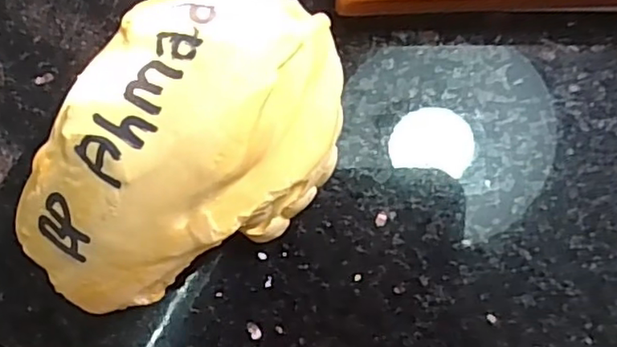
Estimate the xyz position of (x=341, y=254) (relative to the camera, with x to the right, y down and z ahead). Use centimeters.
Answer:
(0.6, 1.7, 13.1)

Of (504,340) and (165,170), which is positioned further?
(504,340)

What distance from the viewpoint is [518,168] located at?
136 mm

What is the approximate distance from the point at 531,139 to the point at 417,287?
0.126 ft

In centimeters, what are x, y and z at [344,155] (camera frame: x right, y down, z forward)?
(0.7, -0.4, 13.4)

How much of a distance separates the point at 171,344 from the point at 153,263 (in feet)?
0.103

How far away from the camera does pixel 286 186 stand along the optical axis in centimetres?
10.6

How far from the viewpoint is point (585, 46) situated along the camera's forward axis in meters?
0.140

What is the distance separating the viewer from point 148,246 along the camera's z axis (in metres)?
0.102

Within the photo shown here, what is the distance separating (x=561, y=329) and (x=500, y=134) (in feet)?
0.135

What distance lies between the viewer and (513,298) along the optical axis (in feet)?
0.437

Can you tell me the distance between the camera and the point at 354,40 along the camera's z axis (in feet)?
0.448

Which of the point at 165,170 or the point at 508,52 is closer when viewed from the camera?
the point at 165,170

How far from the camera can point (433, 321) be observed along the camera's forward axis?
131mm

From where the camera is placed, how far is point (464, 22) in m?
0.139

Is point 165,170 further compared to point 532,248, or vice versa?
point 532,248

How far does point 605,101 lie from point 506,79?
20 mm

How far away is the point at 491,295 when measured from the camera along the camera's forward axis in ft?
0.436

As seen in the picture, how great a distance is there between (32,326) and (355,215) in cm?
7.5

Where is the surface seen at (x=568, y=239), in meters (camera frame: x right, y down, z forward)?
(0.051, 0.014, 0.135)
